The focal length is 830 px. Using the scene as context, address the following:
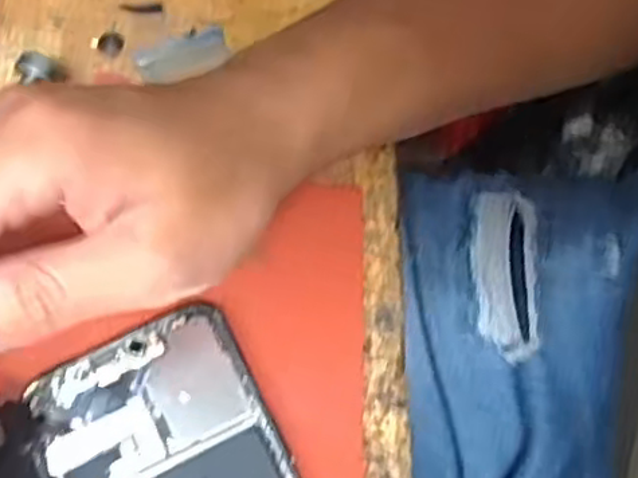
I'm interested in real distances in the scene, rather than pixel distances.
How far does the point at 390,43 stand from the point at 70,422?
0.553ft

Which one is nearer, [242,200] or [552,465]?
[242,200]

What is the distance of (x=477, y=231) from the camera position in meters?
0.489

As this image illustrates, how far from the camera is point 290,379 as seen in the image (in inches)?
11.67

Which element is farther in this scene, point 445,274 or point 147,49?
point 445,274

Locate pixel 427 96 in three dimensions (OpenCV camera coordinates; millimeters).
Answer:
(38, -51, 296)

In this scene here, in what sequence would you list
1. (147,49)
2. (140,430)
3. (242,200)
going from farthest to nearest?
(147,49) → (140,430) → (242,200)

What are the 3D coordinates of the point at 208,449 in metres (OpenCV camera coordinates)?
(-0.037, 0.068, 0.283)

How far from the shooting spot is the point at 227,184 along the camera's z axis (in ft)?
0.799

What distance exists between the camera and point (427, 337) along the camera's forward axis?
1.558 ft

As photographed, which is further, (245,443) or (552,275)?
(552,275)

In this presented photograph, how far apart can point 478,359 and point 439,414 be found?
0.121 feet

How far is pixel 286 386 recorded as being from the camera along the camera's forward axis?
0.295 m

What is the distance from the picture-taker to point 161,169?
0.758ft

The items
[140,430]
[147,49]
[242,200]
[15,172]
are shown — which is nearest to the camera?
[15,172]

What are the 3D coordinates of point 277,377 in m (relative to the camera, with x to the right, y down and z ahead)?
(-0.015, 0.047, 0.295)

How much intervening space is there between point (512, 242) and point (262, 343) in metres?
0.229

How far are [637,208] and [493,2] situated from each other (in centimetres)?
22.9

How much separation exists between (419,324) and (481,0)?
0.223 metres

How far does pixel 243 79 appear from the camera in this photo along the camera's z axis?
0.265 metres

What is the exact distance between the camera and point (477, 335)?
1.546 ft

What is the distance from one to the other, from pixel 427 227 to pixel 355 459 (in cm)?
21.5

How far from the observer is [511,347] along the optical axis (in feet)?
1.516
